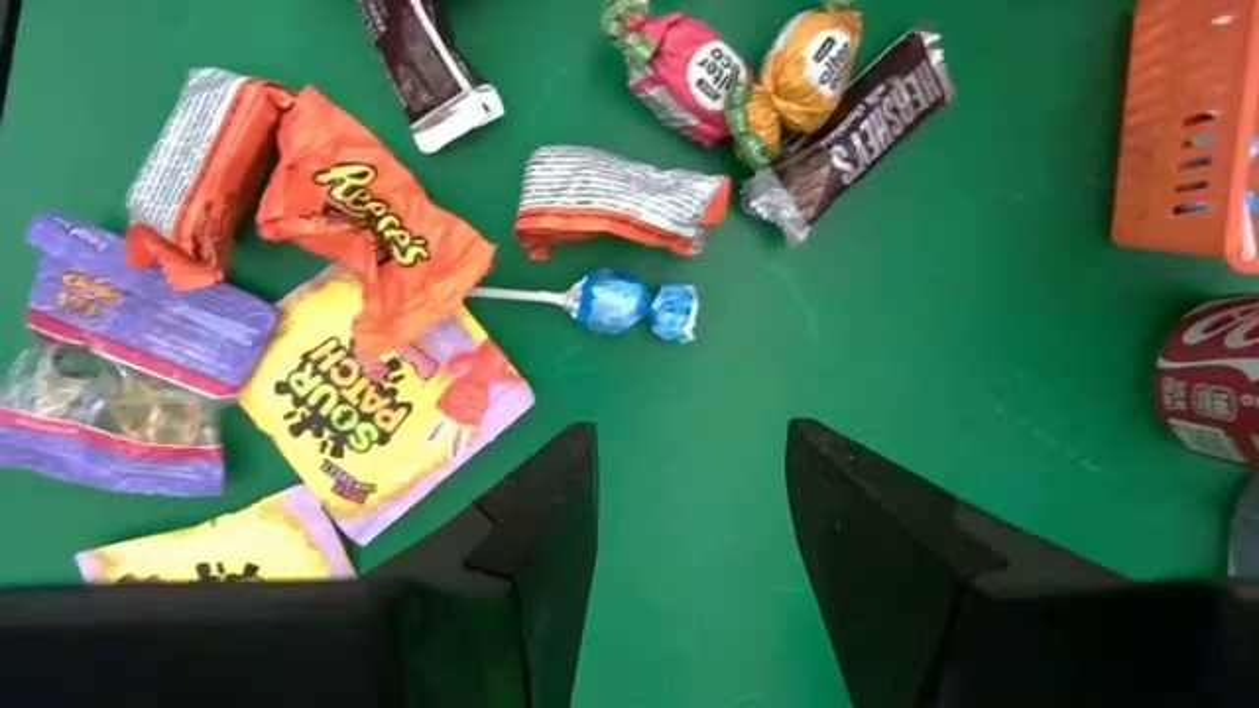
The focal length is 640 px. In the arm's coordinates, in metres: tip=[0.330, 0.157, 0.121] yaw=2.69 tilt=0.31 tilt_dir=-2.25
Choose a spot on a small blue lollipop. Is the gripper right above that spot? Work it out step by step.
Small blue lollipop: pixel (604, 301)
Going straight down, the gripper lands at: (627, 387)
Gap right in the picture ≈ -0.009 m
Gap up in the picture ≈ 0.030 m
Picture right, in the arm's axes = (cos(yaw), sin(yaw)) = (cos(2.69), sin(2.69)) = (-0.900, 0.436)
Picture up, in the arm's axes = (-sin(yaw), cos(yaw)) = (-0.436, -0.900)
Move = gap right · picture right + gap up · picture up = -0.009 · (-0.900, 0.436) + 0.030 · (-0.436, -0.900) = (-0.005, -0.031) m
Target = tip + move = (0.330, 0.157) + (-0.005, -0.031) = (0.325, 0.126) m
Length of the move = √((-0.005)² + (-0.031)²) = 0.031 m
Lined up (within 0.02 m)? 0.031 ≥ 0.02, so no
